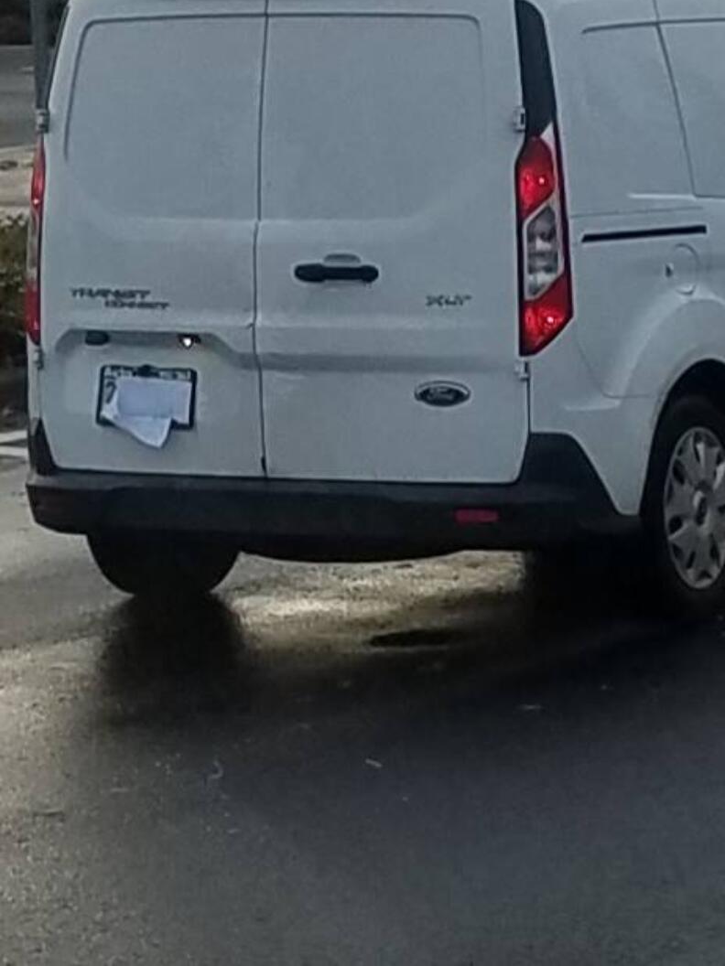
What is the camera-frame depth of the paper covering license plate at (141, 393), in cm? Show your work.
Opposite edges: (98, 393), (195, 399)
True size across the view ~ 27.6 cm
Size in pixels = sqrt((195 - 98)**2 + (399 - 393)**2) = 97 px
Focal length ~ 2980 px
Depth = focal length * true size / size in pixels = 2980 * 27.6 / 97 = 847.9 cm
